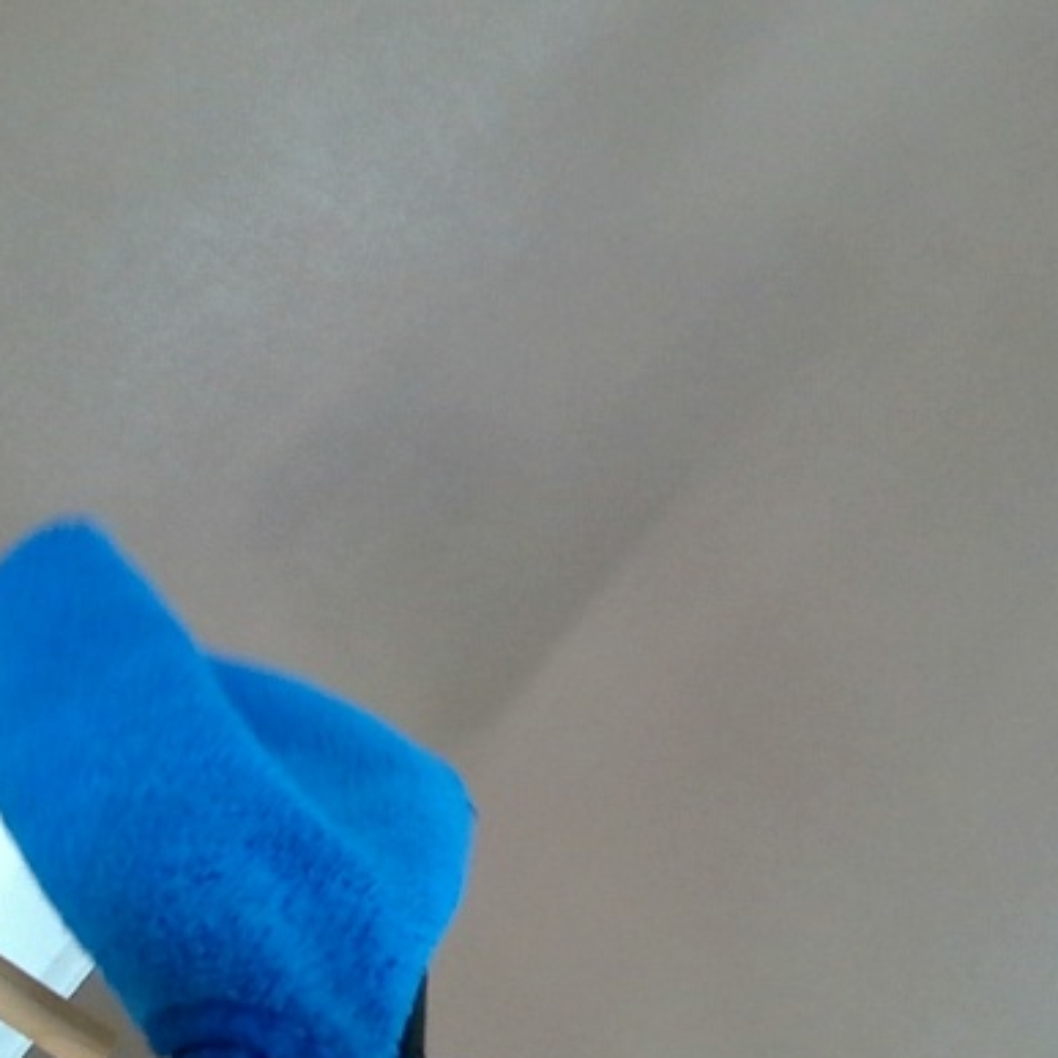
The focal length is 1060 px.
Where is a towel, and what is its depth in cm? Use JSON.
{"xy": [250, 848], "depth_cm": 12.8}
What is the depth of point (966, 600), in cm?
52.6
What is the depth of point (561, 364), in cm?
47.2
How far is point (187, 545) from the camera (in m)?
0.424
